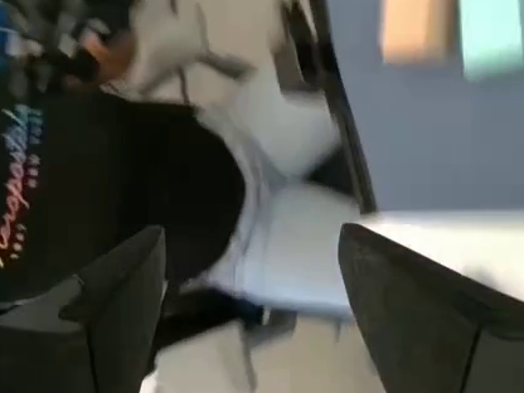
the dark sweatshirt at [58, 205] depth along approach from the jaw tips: 12.4 inches.
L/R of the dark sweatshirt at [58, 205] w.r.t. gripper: Left.
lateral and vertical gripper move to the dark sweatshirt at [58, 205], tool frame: 7.1 inches left / 5.5 inches down.
